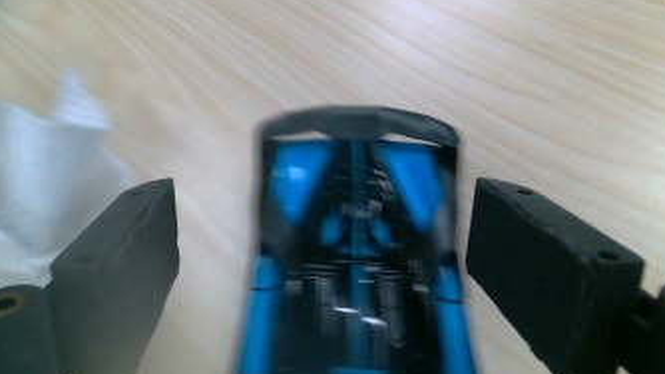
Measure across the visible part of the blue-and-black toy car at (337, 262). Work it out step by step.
Real span ≈ 5.7 cm
Endpoints: (257, 262), (456, 262)
Apparent span = 456 − 257 = 199 px
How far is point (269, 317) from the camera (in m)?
0.12
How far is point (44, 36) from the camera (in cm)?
24.3
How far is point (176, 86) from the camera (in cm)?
21.2
